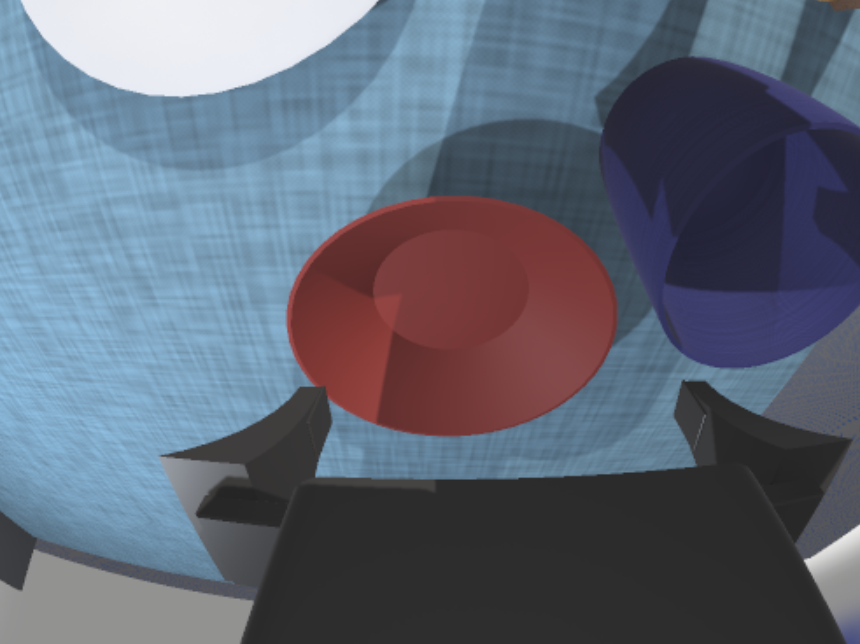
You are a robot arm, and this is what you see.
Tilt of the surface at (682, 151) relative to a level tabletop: 89 deg
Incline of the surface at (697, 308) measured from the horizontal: 88 deg
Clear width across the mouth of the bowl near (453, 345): 5.7 inches
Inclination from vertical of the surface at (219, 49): 62 deg
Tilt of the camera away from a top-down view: 43 deg
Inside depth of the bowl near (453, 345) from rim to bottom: 1.3 inches
